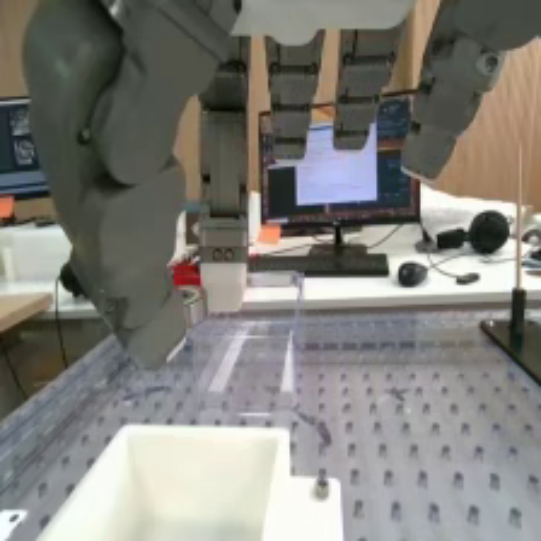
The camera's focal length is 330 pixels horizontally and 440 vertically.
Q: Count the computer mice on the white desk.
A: There is one computer mouse on the desk.
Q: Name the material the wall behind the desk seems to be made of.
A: Wood
Q: When you look at this picture and think about how far things are from the camera, which would you say is nearer, the open-topped white container at (196, 464) or the point at (375, 288)?
A: The open-topped white container at (196, 464).
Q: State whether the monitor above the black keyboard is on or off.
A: On
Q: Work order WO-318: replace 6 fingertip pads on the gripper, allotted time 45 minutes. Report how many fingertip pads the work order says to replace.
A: The work order says to replace 6 fingertip pads.
